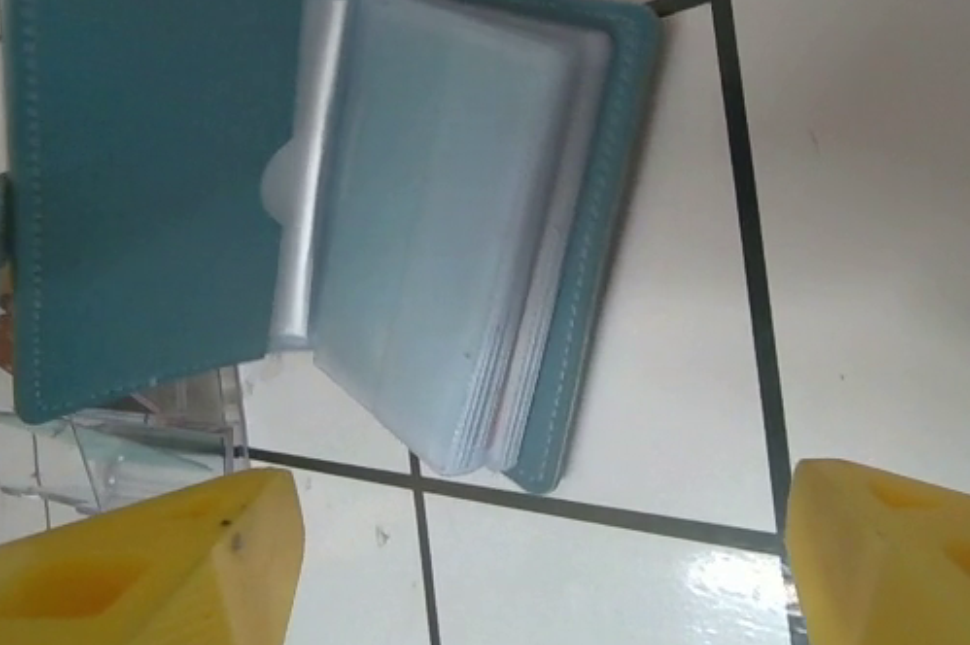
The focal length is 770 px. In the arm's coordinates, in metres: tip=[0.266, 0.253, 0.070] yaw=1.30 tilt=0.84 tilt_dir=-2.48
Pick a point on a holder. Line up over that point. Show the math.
Holder: pixel (137, 173)
Spot straight below the gripper: (759, 407)
Offset right in the picture ≈ -0.105 m
Offset up in the picture ≈ 0.046 m
Picture right, in the arm's axes = (cos(yaw), sin(yaw)) = (cos(1.30), sin(1.30)) = (0.267, 0.964)
Picture up, in the arm's axes = (-sin(yaw), cos(yaw)) = (-0.964, 0.267)
Move = offset right × picture right + offset up × picture up = -0.105 × (0.267, 0.964) + 0.046 × (-0.964, 0.267) = (-0.072, -0.089) m
New position = tip + move = (0.266, 0.253) + (-0.072, -0.089) = (0.194, 0.164) m
Distance to move = √((-0.072)² + (-0.089)²) = 0.114 m
Lined up to begin with (within 0.02 m)? 0.114 ≥ 0.02, so no
